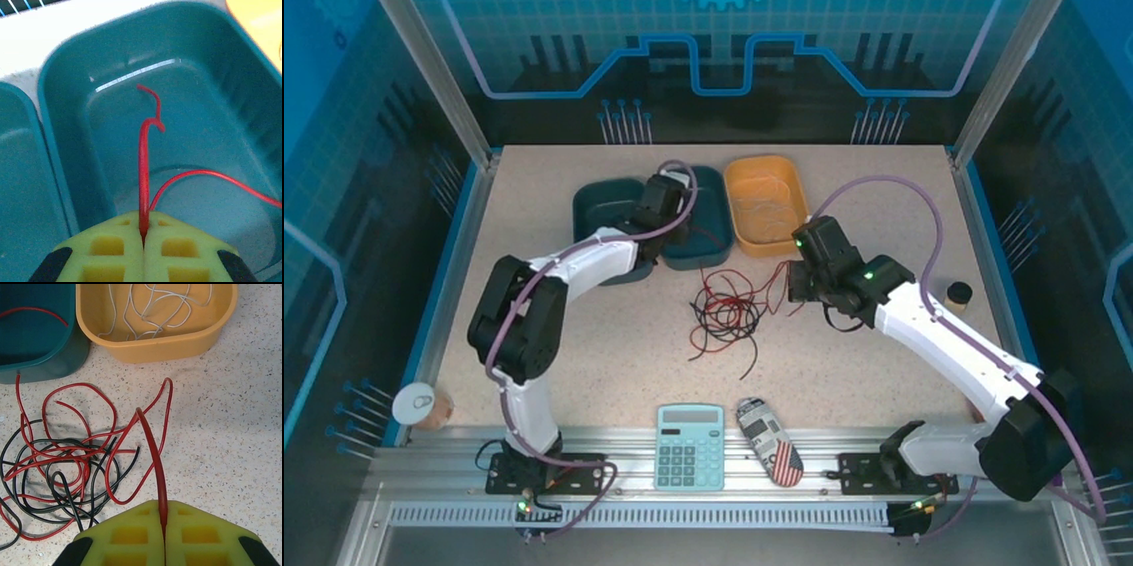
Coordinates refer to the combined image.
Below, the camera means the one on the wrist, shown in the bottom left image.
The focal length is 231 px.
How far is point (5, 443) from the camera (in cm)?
28.9
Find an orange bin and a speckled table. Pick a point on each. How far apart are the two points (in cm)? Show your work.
Orange bin: pixel (160, 348), depth ≈ 23.4 cm
Speckled table: pixel (278, 436), depth ≈ 25.3 cm
Difference in the image plane ≈ 15.8 cm
Depth difference = 25.3 − 23.4 = 1.9 cm
Total distance = √(difference in the image plane² + depth difference²) = √(15.8² + 1.9²) = 15.9 cm
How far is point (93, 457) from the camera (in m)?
0.265
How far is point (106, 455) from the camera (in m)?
0.260
